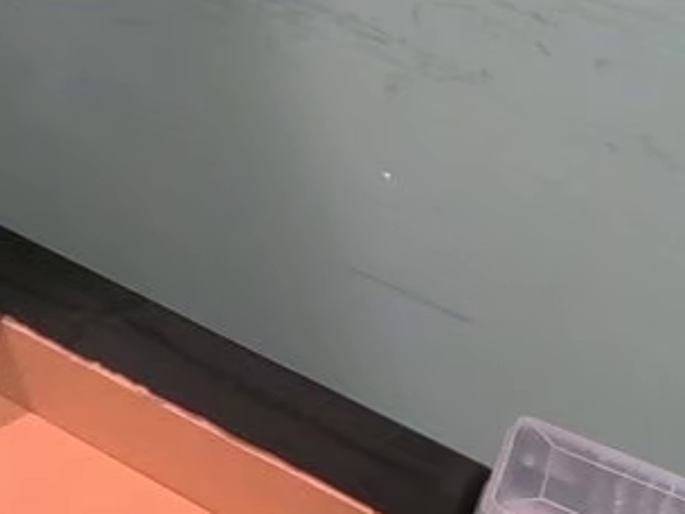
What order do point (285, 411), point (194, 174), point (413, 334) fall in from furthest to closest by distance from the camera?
point (194, 174) > point (413, 334) > point (285, 411)

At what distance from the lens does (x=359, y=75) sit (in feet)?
2.394

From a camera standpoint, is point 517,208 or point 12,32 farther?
point 12,32

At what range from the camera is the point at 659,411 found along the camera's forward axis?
0.690 metres

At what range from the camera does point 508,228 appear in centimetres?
70.7

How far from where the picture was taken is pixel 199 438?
366 mm

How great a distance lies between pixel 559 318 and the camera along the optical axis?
27.79 inches

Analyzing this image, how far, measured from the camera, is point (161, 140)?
83.1 cm

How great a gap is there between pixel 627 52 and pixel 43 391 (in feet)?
1.510

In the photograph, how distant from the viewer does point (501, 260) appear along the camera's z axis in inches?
28.19

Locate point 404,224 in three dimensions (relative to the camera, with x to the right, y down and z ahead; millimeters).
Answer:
(51, -26, 745)

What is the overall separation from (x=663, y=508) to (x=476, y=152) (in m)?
0.375

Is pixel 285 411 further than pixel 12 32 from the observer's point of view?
No

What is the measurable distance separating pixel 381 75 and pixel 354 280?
0.577ft

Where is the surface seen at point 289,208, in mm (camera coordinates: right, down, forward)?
(-47, -41, 790)

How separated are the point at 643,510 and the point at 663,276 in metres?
0.321

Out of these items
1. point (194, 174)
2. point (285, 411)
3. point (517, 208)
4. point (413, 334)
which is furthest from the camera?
point (194, 174)

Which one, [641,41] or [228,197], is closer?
[641,41]

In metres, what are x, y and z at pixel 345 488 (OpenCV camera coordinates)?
(0.002, 0.110, 0.416)

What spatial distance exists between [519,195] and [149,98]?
0.352 metres

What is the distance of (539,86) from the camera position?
67.0 centimetres

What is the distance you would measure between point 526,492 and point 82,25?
25.59 inches

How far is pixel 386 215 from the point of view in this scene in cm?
75.1
